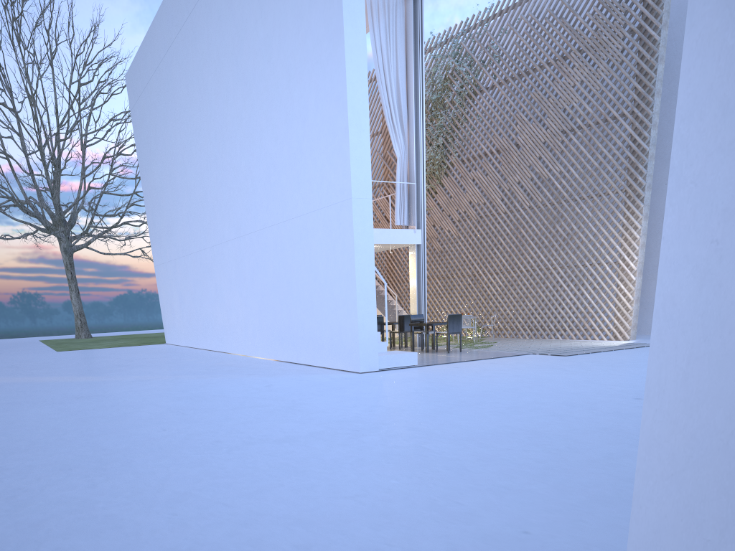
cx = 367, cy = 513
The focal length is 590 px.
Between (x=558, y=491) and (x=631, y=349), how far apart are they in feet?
17.0

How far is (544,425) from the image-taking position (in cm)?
283

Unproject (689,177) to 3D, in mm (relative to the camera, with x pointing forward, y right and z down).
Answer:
(596, 325, -338)

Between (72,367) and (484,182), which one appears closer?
(72,367)

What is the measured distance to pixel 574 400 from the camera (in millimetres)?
3443

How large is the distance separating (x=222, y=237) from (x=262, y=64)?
2234 millimetres

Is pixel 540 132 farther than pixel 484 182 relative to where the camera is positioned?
No

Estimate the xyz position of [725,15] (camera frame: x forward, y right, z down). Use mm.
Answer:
(540, 327, -455)

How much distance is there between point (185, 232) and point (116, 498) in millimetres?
8202

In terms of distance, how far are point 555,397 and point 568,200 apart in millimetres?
5217

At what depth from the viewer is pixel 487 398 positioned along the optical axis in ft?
12.0

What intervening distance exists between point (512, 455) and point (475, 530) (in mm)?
821

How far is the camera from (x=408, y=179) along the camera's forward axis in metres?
7.11

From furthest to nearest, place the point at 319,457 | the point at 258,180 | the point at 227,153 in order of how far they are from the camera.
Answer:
the point at 227,153 → the point at 258,180 → the point at 319,457

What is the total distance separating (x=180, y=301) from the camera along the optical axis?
9.90 m

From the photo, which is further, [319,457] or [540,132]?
[540,132]

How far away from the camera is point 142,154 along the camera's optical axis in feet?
33.0

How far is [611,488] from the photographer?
188cm

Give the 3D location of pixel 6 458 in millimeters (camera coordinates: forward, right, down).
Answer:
(2692, -1644, -250)

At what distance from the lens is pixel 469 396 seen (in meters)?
3.77

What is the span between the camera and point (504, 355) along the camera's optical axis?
20.0ft

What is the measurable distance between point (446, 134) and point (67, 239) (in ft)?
33.1

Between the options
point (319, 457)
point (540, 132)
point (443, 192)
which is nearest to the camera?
point (319, 457)
